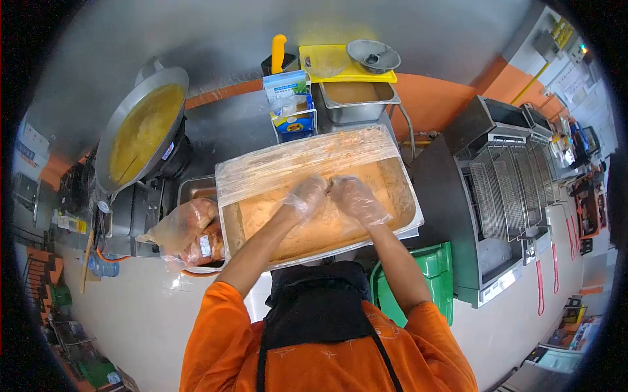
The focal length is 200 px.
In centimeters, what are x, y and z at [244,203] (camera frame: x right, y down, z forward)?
(-24.1, 1.7, 63.3)

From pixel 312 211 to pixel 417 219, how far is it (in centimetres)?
28.3

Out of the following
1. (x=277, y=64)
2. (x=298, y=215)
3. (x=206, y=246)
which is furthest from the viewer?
(x=206, y=246)

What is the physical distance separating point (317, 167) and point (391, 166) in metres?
0.233

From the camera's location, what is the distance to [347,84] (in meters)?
0.689

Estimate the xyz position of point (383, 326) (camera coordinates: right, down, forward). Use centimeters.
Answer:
(10.8, 21.2, 27.0)

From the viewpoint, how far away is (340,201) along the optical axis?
44.2 cm

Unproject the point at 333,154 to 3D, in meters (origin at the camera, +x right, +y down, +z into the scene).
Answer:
(0.042, -0.119, 0.537)

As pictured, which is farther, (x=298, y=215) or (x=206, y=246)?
(x=206, y=246)

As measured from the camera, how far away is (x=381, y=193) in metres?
0.643

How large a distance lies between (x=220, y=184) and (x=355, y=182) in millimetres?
362

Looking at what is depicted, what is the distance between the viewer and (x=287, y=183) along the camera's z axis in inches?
20.36

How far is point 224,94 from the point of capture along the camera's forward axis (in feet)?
2.781

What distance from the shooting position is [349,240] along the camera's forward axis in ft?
2.020

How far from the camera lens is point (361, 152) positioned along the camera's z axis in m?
0.536

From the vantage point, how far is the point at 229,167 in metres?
0.533

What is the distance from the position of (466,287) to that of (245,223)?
0.902 m

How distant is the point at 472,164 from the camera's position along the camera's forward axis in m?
0.604

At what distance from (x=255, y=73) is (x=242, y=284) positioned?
35.49 inches

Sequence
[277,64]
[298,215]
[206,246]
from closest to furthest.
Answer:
[298,215]
[277,64]
[206,246]

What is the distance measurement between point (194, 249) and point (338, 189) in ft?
1.556
